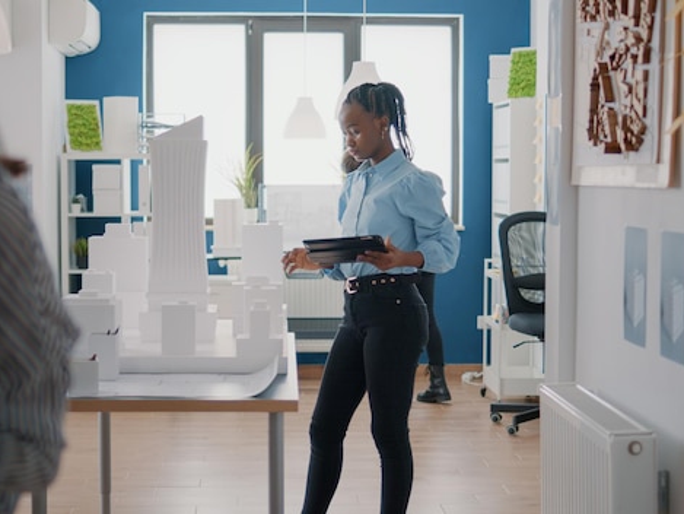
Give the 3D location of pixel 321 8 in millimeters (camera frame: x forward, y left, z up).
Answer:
(7632, 132, 1603)

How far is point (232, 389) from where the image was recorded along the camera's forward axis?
2.80 meters

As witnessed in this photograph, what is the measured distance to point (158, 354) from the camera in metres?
3.05

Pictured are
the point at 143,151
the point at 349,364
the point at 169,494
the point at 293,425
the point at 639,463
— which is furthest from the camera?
the point at 143,151

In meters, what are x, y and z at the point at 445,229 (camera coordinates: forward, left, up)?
(3.39, -0.30, 0.08)

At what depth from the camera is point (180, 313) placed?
9.85ft

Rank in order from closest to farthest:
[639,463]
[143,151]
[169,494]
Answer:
[639,463] → [169,494] → [143,151]

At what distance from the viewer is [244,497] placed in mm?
4653

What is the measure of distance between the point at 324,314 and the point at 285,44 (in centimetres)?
178

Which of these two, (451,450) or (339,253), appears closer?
(339,253)

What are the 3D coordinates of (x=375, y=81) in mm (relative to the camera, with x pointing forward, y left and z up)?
(6647, -188, 986)

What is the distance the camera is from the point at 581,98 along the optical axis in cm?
341

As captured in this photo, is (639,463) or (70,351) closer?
(70,351)

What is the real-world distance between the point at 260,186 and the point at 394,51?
1.26 m

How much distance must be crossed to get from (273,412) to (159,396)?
0.27 meters

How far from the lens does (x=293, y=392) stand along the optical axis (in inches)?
109

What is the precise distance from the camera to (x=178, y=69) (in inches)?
303

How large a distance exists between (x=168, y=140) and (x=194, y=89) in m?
4.55

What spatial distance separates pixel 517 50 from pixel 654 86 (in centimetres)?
405

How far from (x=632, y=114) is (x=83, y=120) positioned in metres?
4.75

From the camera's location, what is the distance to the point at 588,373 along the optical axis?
349 cm

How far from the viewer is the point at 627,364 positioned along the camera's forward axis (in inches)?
123

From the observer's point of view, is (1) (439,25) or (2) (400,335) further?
(1) (439,25)
